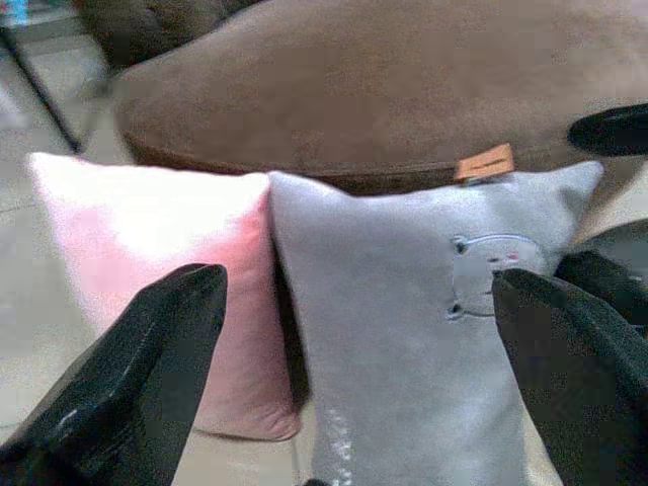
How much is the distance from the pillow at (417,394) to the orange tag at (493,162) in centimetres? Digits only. 21.6
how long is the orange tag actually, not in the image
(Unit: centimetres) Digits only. 4.8
